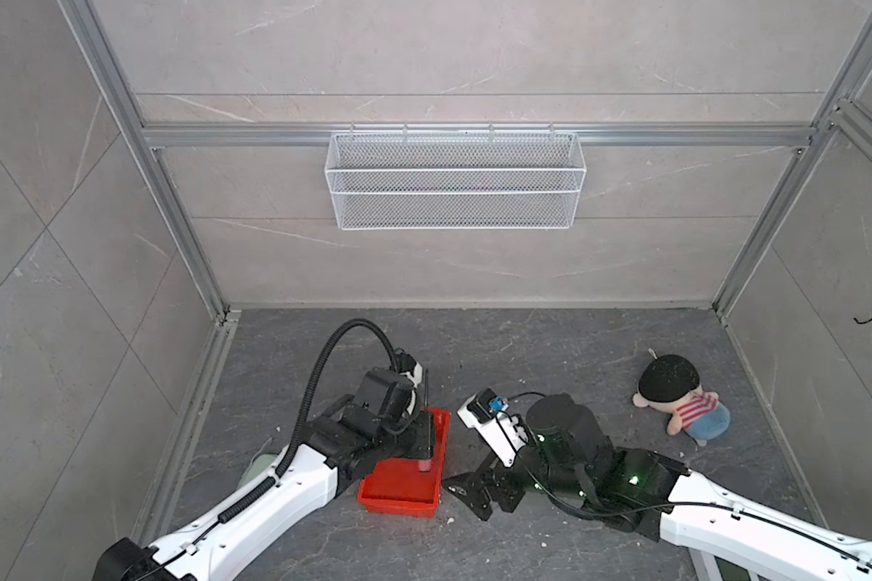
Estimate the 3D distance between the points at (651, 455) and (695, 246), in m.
0.76
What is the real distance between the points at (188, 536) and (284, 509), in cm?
8.7
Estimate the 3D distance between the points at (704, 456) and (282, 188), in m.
0.96
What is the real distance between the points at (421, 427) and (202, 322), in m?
0.75
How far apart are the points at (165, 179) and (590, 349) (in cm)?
91.6
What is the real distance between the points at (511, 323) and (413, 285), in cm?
24.5
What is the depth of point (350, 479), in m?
0.59
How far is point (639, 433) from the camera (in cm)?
102.3
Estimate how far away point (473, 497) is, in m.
0.65
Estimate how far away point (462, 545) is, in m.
0.88
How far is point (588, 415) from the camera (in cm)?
55.4
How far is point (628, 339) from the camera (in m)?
1.18
